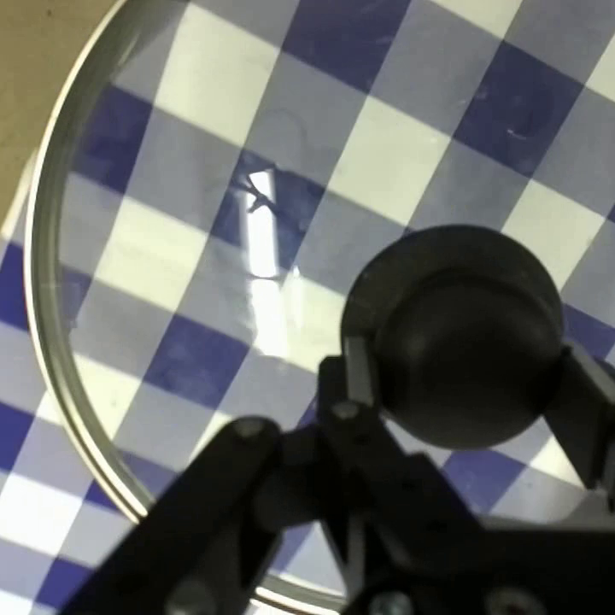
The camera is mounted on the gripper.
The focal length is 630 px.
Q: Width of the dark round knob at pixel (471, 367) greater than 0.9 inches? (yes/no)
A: yes
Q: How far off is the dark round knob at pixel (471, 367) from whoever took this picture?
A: 14.7 centimeters
